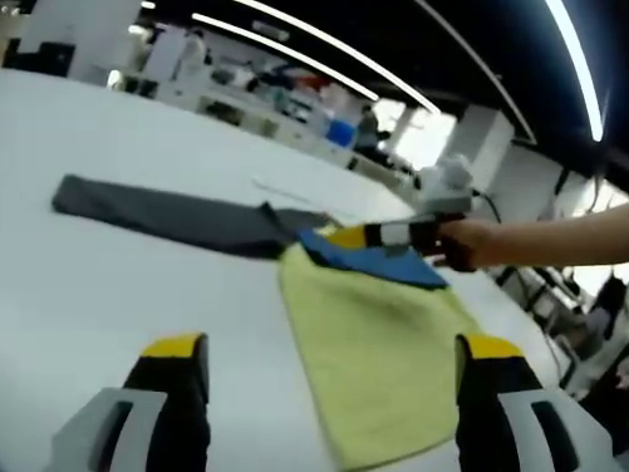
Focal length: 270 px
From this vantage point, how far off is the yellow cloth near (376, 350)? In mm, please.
246 mm
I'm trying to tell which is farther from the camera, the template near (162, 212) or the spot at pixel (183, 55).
the spot at pixel (183, 55)
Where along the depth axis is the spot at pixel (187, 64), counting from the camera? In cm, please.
171 cm
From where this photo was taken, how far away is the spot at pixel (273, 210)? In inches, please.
16 in
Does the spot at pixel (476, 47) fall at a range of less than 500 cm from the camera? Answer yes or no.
yes
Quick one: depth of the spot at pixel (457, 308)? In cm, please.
40 cm
